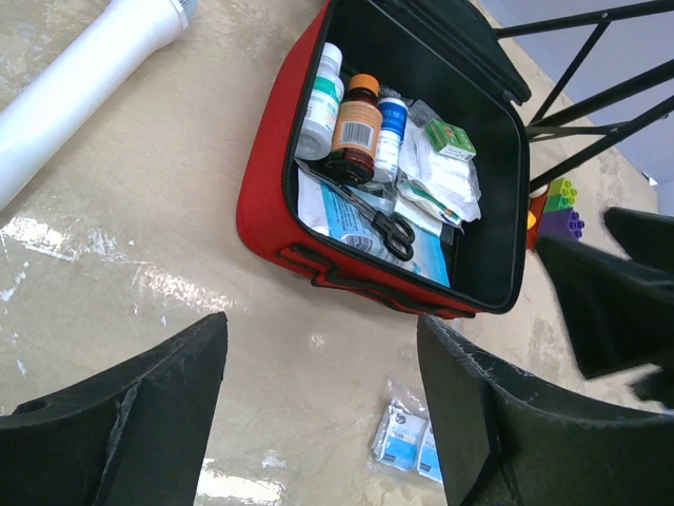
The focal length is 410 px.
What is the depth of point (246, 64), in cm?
35.7
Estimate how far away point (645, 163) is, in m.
0.83
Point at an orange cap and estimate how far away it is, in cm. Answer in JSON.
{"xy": [361, 79], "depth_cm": 37.8}
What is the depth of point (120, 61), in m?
0.27
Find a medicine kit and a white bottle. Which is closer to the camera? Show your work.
Medicine kit: at (434, 52), depth ~ 37.6 cm
White bottle: at (314, 142), depth ~ 33.5 cm
Comparison: 33.5 < 37.6
Answer: white bottle
